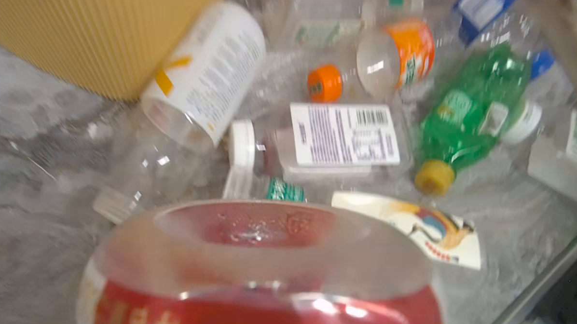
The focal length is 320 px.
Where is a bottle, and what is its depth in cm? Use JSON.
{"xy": [174, 128], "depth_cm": 24.1}
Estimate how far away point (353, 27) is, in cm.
30.2
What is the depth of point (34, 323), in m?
0.238
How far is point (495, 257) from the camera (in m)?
0.312
